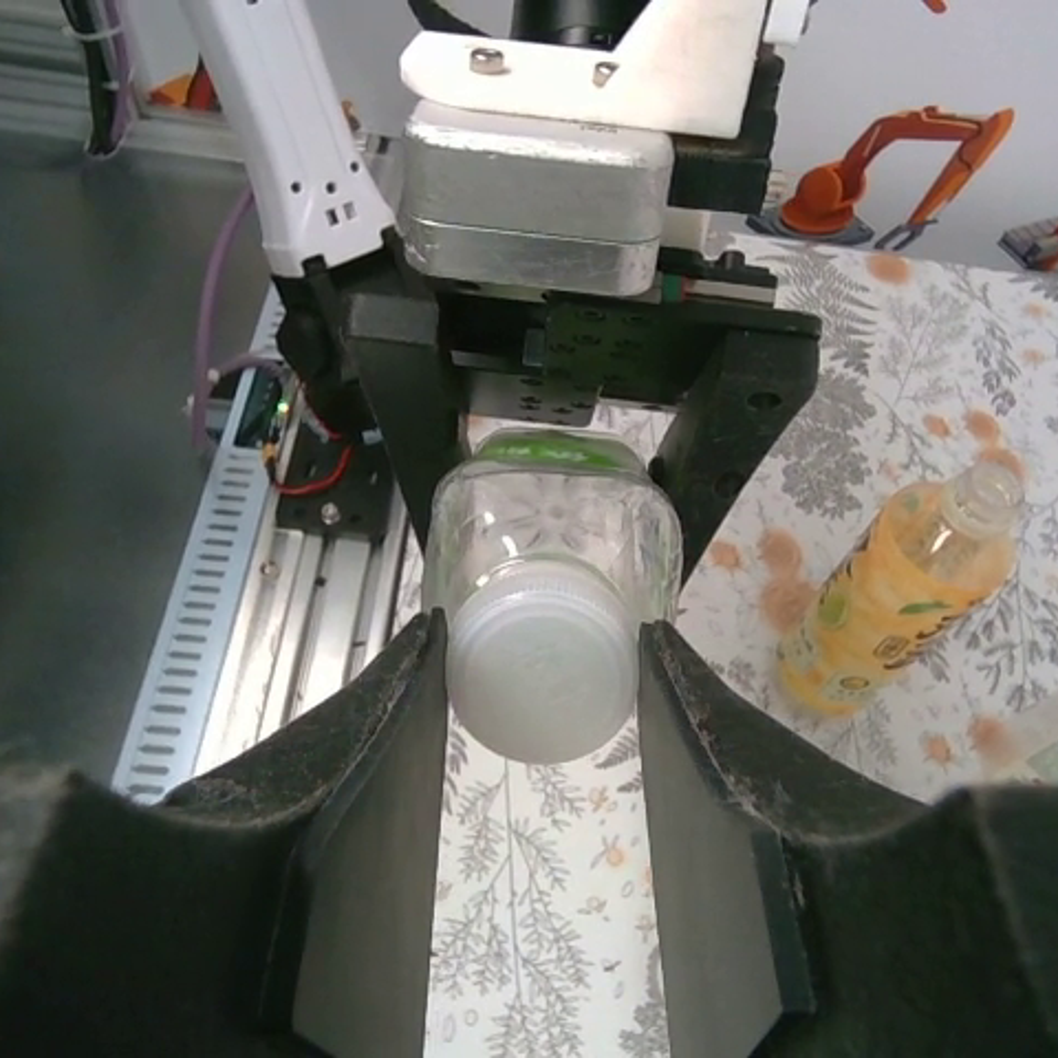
Q: If someone denied that the amber-yellow bottle at pixel 933,556 is farther from the camera than the white cap at pixel 541,662, would they be wrong or right?
A: wrong
Q: Were this image turned on its side counterclockwise, would the white cap at pixel 541,662 be shown above or below the amber-yellow bottle at pixel 933,556?
A: below
Q: If the image were rotated 90 degrees counterclockwise, would the amber-yellow bottle at pixel 933,556 be below or above the white cap at pixel 541,662?
A: above
